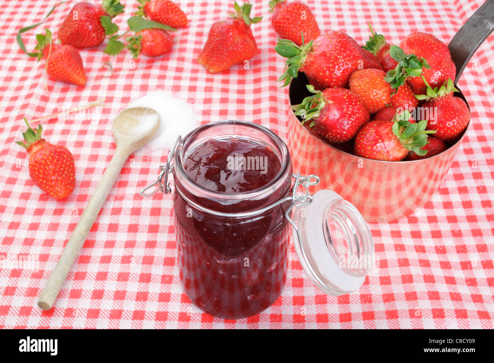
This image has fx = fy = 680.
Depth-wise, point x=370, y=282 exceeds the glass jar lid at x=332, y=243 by 6.0 centimeters.
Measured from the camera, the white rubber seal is 38.4 centimeters away.
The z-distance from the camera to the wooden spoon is 51.3 centimeters.
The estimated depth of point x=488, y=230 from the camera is 47.7 centimeters.
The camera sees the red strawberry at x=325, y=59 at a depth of 45.5 centimeters.
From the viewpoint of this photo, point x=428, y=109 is 45.4 centimeters away.
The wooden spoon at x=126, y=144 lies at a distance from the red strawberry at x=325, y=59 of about 16.3 centimeters.
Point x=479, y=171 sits 51.6 centimeters from the camera.
